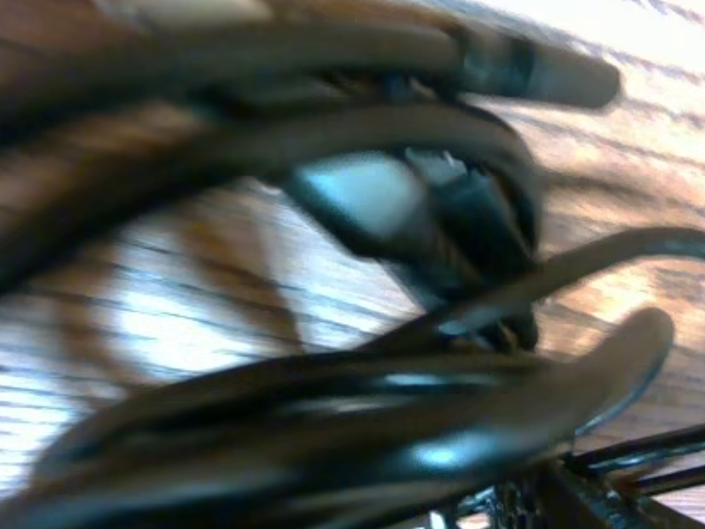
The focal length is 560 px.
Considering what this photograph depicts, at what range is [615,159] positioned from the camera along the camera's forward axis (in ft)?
0.276

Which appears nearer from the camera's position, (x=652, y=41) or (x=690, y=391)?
(x=652, y=41)

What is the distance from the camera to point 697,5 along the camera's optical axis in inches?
2.81

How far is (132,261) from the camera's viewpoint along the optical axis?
0.083 m

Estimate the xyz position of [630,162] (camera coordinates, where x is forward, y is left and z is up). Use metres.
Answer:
(0.085, -0.045, 0.016)

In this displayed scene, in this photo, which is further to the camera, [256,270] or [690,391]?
[690,391]

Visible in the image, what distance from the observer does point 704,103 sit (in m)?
0.080

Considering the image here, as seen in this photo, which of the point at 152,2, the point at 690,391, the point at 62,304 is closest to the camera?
the point at 152,2

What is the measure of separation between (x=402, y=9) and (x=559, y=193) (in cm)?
3.8

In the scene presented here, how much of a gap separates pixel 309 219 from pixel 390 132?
0.018 meters

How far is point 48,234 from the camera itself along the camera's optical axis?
0.079 m

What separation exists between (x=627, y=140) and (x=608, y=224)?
0.016 m

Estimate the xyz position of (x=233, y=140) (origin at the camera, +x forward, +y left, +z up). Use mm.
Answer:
(72, 15, 16)

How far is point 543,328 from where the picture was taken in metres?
0.104

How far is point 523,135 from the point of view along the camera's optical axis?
0.079m

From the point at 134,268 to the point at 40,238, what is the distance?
0.012 meters

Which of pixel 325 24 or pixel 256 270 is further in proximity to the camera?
pixel 256 270

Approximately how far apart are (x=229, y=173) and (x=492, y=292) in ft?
0.140

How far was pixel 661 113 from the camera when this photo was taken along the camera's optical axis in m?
0.080

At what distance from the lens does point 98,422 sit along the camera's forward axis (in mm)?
97

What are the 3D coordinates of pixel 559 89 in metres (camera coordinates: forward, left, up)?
(0.074, -0.029, 0.024)

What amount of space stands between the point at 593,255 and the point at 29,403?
3.79 inches

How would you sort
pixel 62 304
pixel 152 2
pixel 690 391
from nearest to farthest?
pixel 152 2
pixel 62 304
pixel 690 391
